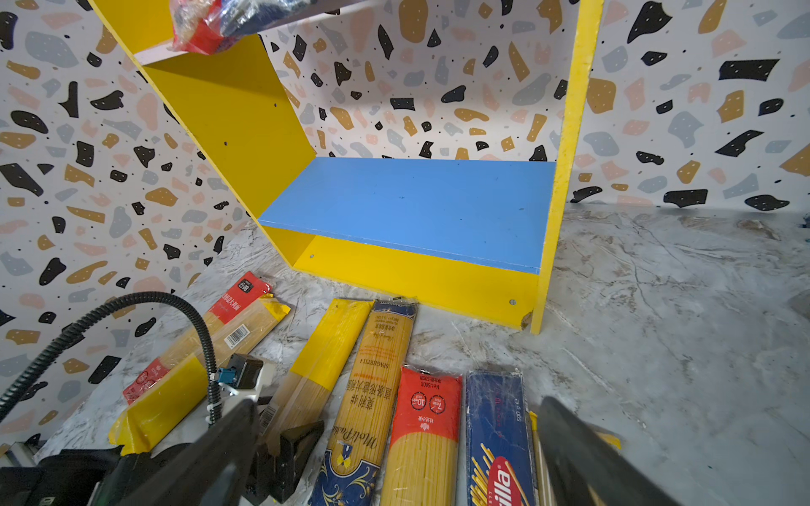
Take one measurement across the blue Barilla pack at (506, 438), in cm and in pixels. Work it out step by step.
Actual size ≈ 6.8 cm
Edges: (466, 439), (529, 438)
Apparent size = √((529 - 466)² + (439 - 438)²) = 63 px
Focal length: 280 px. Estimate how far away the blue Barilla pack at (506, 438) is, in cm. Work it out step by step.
Depth = focal length × actual size / apparent size = 280 × 6.8 / 63 = 30.2 cm
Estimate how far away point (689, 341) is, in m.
0.363
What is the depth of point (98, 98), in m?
0.582
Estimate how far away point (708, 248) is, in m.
0.434
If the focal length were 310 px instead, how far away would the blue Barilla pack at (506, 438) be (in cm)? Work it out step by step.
Depth = focal length × actual size / apparent size = 310 × 6.8 / 63 = 33.5 cm
